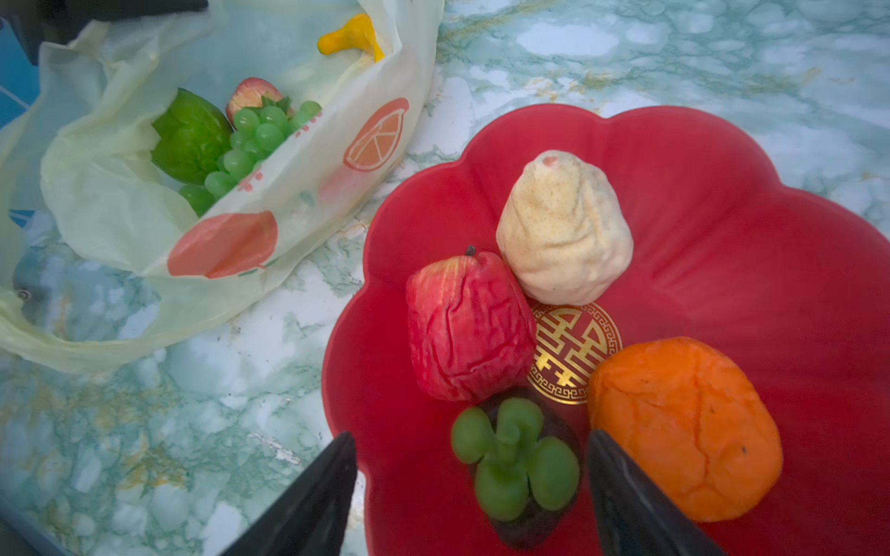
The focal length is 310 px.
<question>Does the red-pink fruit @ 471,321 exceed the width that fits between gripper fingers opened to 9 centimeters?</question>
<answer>no</answer>
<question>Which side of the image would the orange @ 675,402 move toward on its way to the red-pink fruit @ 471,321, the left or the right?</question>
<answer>left</answer>
